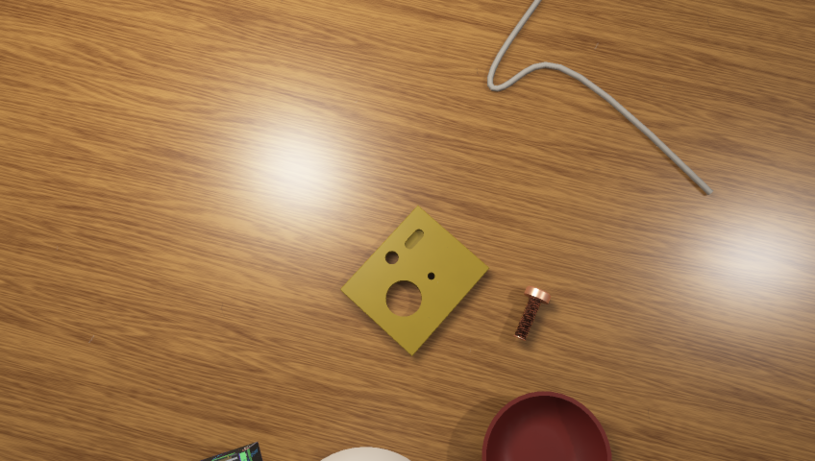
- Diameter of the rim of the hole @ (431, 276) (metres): 0.006
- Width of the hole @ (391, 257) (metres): 0.010
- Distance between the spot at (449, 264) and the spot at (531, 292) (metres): 0.064
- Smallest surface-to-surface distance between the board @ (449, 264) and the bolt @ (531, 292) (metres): 0.031
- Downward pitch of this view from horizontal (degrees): 79
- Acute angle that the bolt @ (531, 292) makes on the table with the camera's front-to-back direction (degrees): 23
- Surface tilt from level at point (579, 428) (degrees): 47
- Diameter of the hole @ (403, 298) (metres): 0.027
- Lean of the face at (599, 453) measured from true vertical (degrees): 30
